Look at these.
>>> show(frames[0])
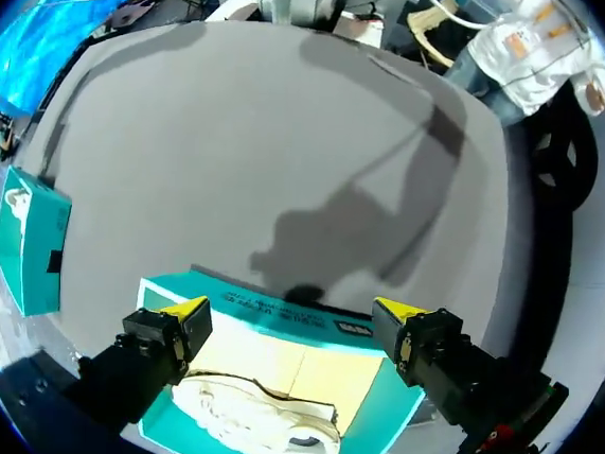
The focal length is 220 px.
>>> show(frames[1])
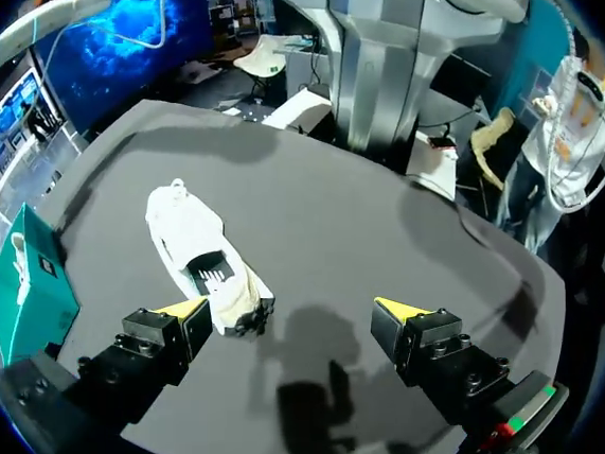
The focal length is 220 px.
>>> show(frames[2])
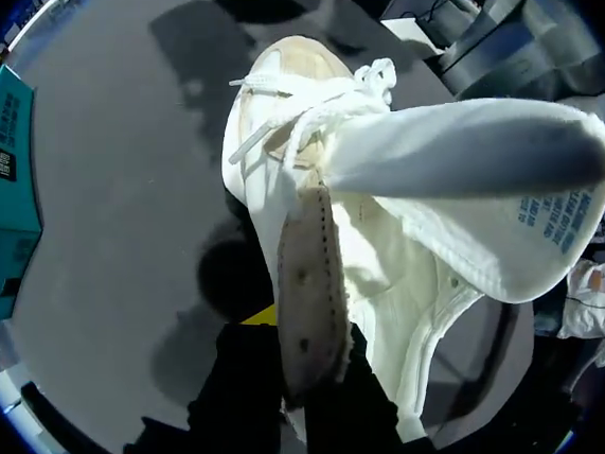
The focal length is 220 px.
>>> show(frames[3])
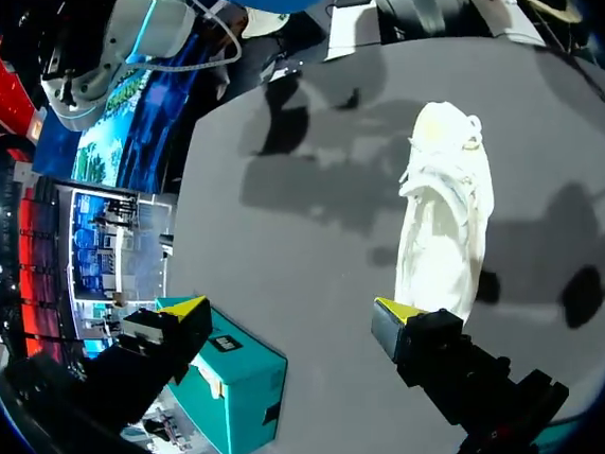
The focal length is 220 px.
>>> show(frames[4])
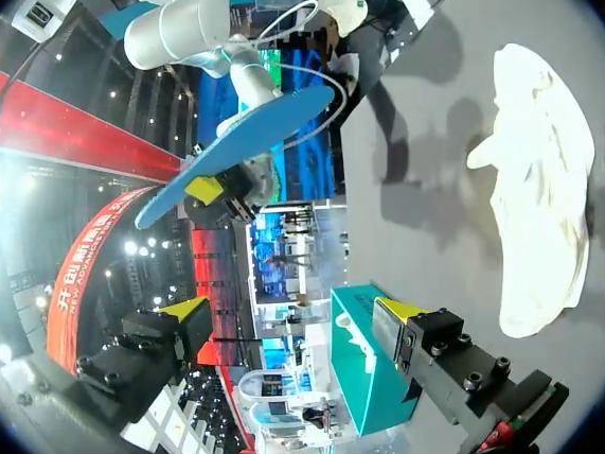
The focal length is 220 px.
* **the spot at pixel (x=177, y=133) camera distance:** 6370 millimeters
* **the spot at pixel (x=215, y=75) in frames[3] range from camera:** 2179 millimeters
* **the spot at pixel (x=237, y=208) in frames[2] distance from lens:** 194 millimeters
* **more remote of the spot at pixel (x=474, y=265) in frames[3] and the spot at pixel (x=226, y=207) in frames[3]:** the spot at pixel (x=226, y=207) in frames[3]
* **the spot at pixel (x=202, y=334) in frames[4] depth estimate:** 95 millimeters
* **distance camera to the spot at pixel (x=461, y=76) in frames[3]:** 216 millimeters
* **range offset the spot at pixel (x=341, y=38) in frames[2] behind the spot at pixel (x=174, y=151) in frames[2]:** 39 millimeters
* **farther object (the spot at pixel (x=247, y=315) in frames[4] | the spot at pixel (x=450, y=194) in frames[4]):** the spot at pixel (x=247, y=315) in frames[4]
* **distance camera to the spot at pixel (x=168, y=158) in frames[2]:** 183 millimeters
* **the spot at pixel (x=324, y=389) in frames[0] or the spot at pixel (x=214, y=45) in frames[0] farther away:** the spot at pixel (x=214, y=45) in frames[0]
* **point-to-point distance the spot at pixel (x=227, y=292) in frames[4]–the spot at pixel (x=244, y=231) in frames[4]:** 2101 millimeters
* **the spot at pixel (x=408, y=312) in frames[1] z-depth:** 91 millimeters
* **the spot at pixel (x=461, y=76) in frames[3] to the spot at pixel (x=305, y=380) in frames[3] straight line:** 578 millimeters
